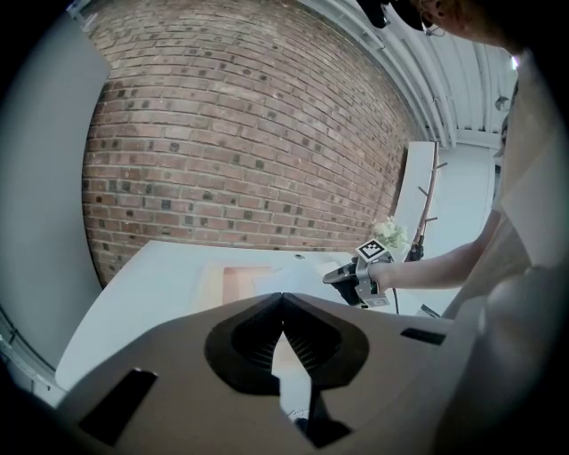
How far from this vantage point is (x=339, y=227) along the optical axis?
0.902 m

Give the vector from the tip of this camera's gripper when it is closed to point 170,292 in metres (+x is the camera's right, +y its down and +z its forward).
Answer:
(-0.316, 0.130, 0.176)

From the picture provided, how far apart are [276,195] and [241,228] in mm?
238

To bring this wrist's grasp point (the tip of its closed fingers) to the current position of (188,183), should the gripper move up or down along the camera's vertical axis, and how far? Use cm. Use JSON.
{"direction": "up", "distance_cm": 23.2}

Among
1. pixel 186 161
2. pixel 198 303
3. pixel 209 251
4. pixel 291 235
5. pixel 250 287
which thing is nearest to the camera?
pixel 198 303

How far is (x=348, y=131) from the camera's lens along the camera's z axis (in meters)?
0.687

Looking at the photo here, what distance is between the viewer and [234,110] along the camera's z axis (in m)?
0.444

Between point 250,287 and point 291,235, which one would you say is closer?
point 250,287

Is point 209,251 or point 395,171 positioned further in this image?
point 395,171

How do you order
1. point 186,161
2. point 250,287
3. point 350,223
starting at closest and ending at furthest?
point 250,287 < point 186,161 < point 350,223

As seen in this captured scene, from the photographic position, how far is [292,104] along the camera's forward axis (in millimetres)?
520

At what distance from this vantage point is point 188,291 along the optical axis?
31.4 cm

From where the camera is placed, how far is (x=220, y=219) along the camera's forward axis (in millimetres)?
578

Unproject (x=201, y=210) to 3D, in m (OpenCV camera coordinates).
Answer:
(-0.349, -0.072, 0.530)

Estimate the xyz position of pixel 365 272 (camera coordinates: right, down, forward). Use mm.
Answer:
(195, 106, 274)

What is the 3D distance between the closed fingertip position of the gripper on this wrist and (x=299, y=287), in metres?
0.391

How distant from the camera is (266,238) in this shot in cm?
70.1

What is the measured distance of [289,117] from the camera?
21.21 inches

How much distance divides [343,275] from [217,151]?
632 mm

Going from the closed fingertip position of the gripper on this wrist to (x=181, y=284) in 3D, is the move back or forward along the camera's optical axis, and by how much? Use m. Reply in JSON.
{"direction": "forward", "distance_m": 0.217}

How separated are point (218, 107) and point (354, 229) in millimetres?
1130

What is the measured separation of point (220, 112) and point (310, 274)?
79.6 cm

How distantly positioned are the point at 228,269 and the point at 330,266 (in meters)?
0.520

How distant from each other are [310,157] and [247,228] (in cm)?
49.0

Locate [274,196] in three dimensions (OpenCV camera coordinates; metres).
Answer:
(-0.037, -0.146, 0.644)

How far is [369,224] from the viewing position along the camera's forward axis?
1053 mm

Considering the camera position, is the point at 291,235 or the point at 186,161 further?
the point at 291,235
